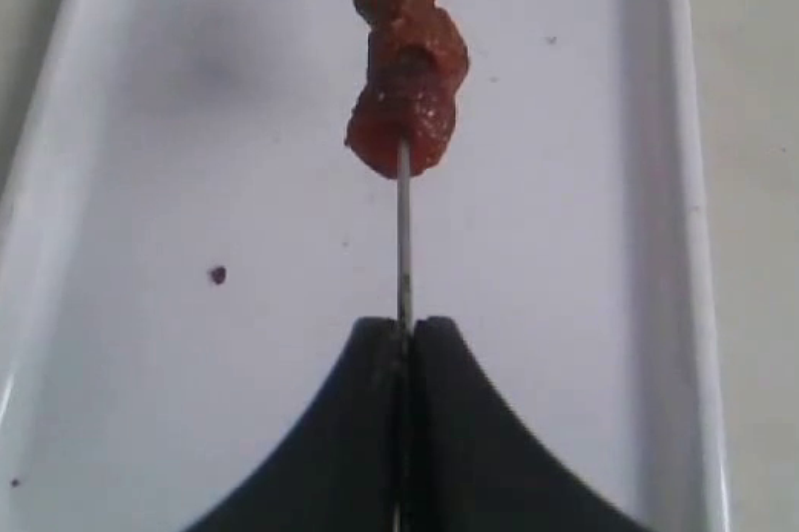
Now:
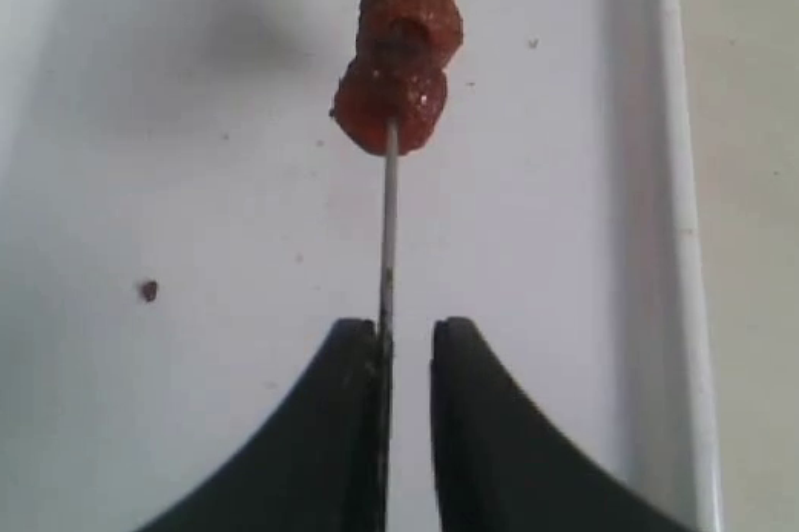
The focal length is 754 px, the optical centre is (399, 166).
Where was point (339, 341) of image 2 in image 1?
on the gripper
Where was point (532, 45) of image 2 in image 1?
[551, 41]
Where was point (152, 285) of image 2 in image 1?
[221, 271]
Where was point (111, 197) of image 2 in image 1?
[182, 196]
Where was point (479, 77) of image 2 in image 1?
[500, 74]
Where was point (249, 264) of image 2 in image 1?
[300, 250]
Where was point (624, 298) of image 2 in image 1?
[636, 271]
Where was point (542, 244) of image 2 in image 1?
[560, 225]
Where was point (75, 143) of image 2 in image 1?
[150, 151]
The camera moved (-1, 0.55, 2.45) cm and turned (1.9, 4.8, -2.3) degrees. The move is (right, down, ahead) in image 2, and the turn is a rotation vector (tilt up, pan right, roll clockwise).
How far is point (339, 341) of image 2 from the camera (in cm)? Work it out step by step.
Match in image 1: it moves with the camera, so can't triangulate
Estimated depth ~ 10.6 cm
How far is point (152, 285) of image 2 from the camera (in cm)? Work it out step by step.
Match in image 1: (221, 271)
Lens distortion: small
Corrected for the turn = (221, 271) rotated by (-1.9, -4.8, 2.3) degrees = (147, 291)
Parallax in y = 291 - 285 = 6 px, too small to triangulate
Estimated depth ~ 18.2 cm
